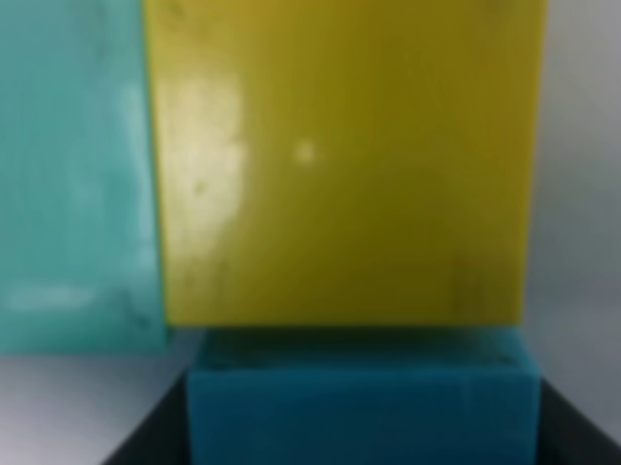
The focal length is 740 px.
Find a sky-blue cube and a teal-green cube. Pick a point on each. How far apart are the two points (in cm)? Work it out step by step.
Sky-blue cube: pixel (363, 418), depth: about 8.9 cm
Teal-green cube: pixel (40, 158), depth: about 8.3 cm
Difference in the image plane: about 4.7 cm
Depth difference = 8.9 - 8.3 = 0.6 cm
Straight-line distance = sqrt(difference in the image plane^2 + depth difference^2) = sqrt(4.7^2 + 0.6^2) = 4.7 cm
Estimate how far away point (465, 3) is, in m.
0.077
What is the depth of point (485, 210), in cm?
8.3
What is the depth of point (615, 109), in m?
0.117
